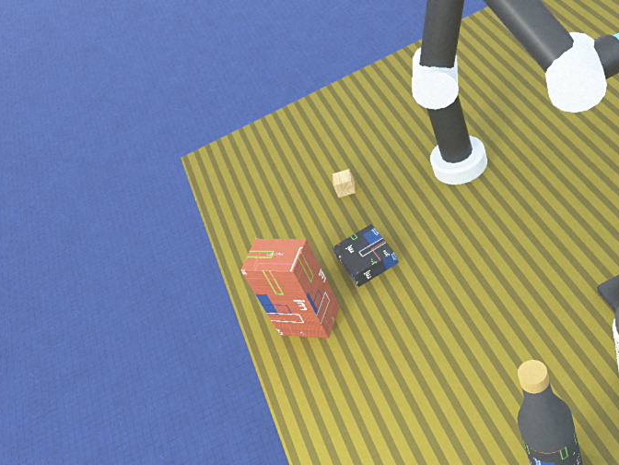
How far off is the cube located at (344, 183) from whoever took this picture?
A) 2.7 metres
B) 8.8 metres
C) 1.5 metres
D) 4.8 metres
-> C)
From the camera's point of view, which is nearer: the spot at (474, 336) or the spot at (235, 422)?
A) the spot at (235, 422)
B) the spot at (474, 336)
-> B)
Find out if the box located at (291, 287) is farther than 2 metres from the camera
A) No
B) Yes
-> A)
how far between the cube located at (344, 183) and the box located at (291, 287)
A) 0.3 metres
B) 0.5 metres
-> A)
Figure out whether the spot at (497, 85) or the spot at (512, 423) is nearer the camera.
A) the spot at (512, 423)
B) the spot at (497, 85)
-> A)
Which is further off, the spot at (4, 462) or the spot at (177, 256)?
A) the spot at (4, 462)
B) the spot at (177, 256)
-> B)
